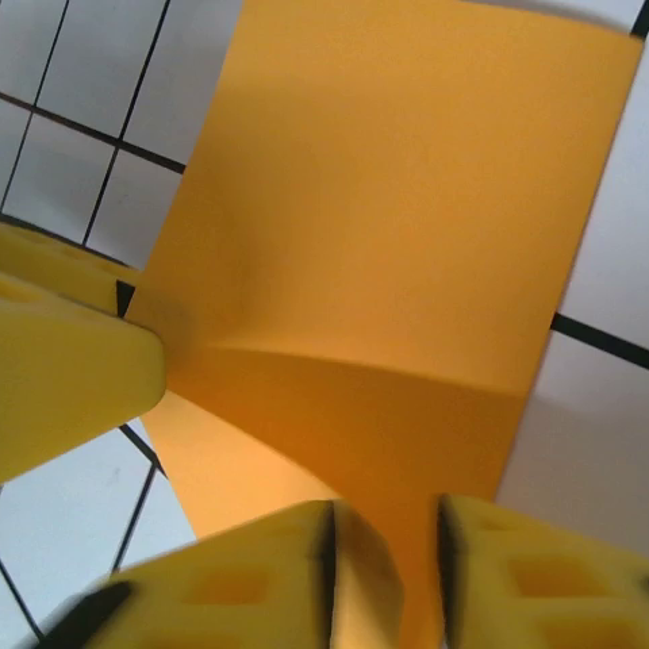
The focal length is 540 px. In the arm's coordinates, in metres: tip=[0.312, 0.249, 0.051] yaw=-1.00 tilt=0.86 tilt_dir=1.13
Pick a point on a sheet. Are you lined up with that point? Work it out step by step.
Sheet: at (390, 244)
Where the gripper would land if it went straight down: (476, 507)
Gap right in the image ≈ -0.014 m
Gap up in the image ≈ 0.065 m
Image right, in the arm's axes = (cos(yaw), sin(yaw)) = (cos(-1.00), sin(-1.00)) = (0.540, -0.841)
Image up, in the arm's axes = (-sin(yaw), cos(yaw)) = (0.841, 0.540)
Move = gap right × image right + gap up × image up = -0.014 × (0.540, -0.841) + 0.065 × (0.841, 0.540) = (0.047, 0.047) m
Goal = tip + move = (0.312, 0.249) + (0.047, 0.047) = (0.359, 0.296) m
Distance to move = √(0.047² + 0.047²) = 0.066 m
Lined up (within 0.02 m)? 0.066 ≥ 0.02, so no
